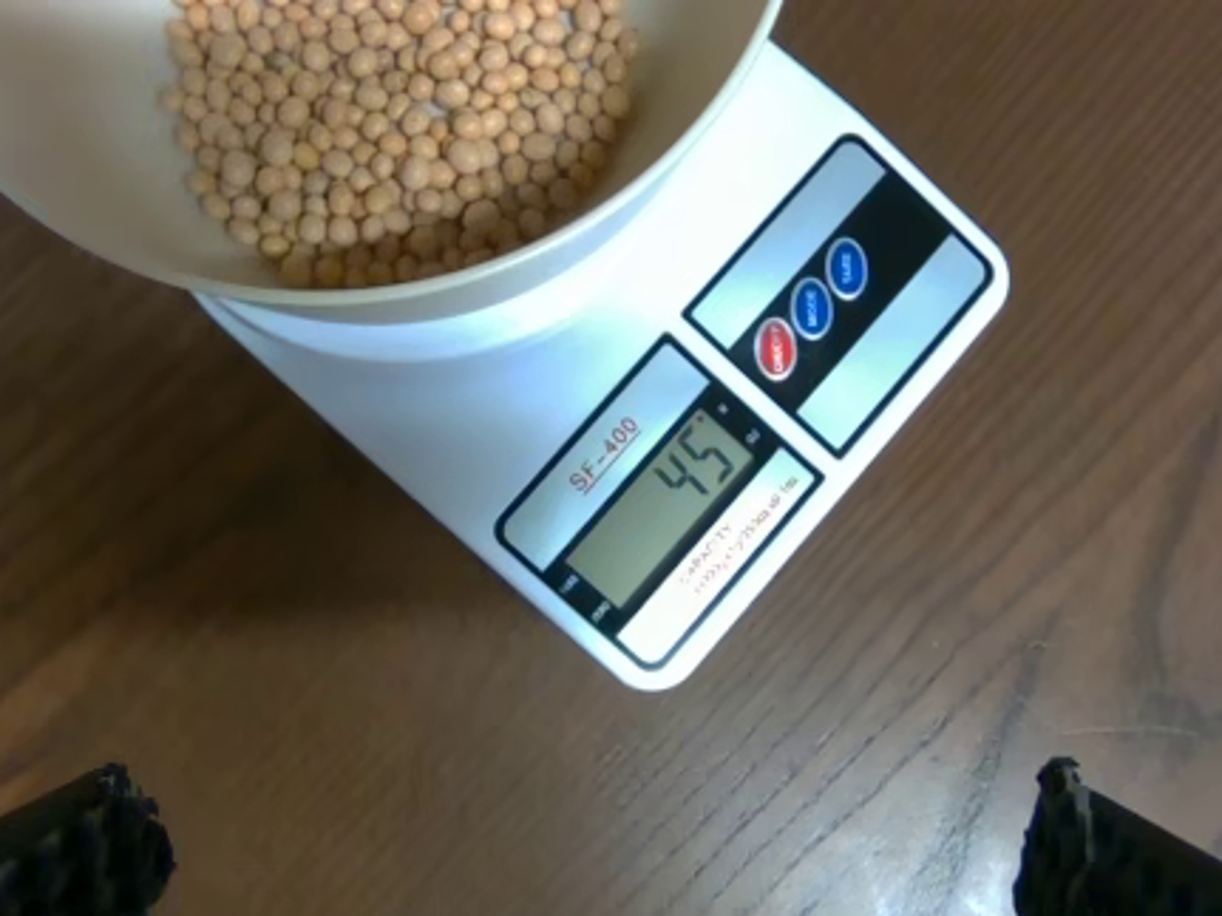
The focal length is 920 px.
The display near [696, 469] is roughly 20 mm across.
The overall length of the display near [696, 469] works out to 52 mm.
The red button near [772, 336] is at a depth of 241 mm.
The vector from the display near [696, 469] to the white scale near [633, 452] has a length of 17 mm.
The display near [696, 469] appears at a camera distance of 238 mm.
